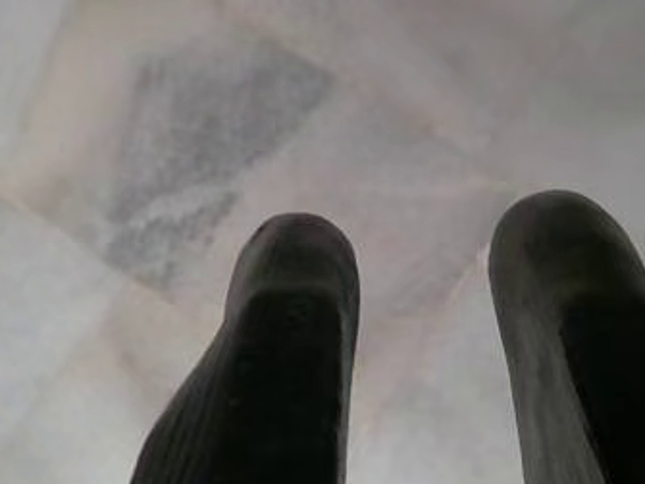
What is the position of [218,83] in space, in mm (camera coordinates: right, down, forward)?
(-88, -135, 672)

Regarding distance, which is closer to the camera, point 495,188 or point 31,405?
point 495,188

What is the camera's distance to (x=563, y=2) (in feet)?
1.944

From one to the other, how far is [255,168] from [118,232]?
0.458ft

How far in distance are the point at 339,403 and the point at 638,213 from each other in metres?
0.562

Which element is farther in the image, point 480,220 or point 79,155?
point 79,155

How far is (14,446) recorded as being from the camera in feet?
2.456

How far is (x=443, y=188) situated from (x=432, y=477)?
23.4cm

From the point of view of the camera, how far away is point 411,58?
62.6cm

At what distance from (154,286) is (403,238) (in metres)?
0.225

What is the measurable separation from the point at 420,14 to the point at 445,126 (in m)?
0.093

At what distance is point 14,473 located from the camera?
2.462ft

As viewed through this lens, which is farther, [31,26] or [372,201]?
[31,26]

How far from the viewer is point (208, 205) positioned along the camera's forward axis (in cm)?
68.1

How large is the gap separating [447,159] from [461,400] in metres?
0.194

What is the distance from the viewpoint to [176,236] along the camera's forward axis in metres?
0.691

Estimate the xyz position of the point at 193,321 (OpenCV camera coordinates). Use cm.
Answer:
(-11.1, 6.8, 69.1)

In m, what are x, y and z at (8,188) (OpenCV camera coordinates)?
(-0.287, -0.050, 0.736)

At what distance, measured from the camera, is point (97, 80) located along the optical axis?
2.311ft

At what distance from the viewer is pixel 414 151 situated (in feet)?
2.058

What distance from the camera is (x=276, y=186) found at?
0.662m
